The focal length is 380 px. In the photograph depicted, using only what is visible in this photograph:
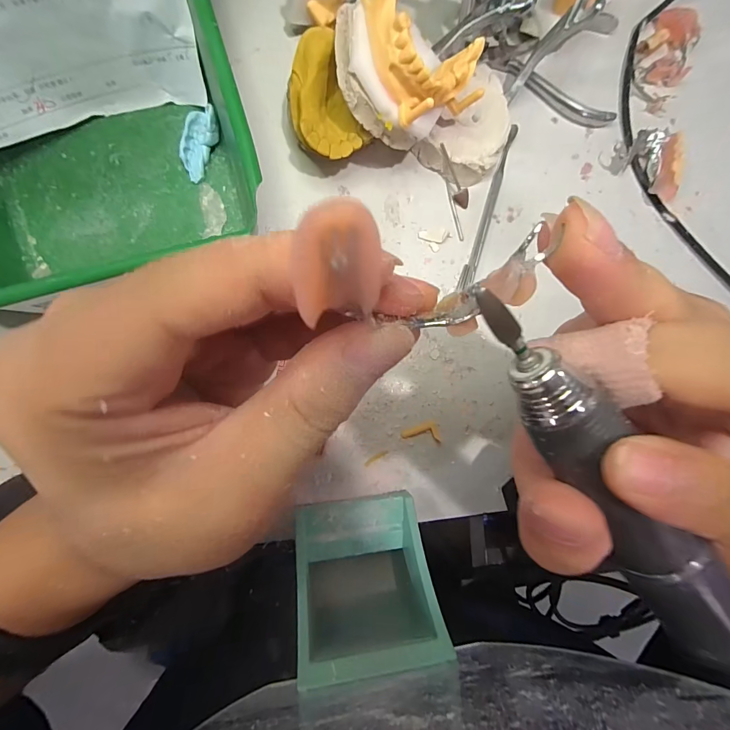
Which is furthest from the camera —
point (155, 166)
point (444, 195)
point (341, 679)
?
point (444, 195)

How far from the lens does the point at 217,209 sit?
0.783 ft

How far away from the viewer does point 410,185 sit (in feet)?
0.859

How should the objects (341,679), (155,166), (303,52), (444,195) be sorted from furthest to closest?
1. (444,195)
2. (155,166)
3. (303,52)
4. (341,679)

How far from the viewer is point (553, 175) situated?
0.278 meters

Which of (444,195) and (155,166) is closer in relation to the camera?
(155,166)

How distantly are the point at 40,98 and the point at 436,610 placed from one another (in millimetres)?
363

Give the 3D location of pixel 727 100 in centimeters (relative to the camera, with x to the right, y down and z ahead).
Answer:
(29.4, -21.4, 30.4)

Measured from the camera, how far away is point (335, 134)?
0.226 m

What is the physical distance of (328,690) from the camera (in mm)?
170

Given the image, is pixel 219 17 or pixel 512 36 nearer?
pixel 219 17

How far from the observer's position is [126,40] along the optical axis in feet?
0.700

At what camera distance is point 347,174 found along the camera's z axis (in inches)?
10.05

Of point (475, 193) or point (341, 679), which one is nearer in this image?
point (341, 679)

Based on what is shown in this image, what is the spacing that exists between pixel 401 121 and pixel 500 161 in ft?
0.325

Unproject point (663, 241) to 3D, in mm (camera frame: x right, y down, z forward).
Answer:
(233, -96, 293)

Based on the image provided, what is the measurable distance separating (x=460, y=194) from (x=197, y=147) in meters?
0.173

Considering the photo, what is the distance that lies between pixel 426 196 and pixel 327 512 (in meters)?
0.223

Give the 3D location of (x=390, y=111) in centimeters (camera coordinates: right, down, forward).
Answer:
(1.4, -14.1, 20.8)

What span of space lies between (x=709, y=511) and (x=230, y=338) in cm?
12.3

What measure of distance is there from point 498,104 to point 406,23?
0.108 metres

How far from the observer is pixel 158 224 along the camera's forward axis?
0.766ft

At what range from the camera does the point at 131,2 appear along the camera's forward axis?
202 millimetres
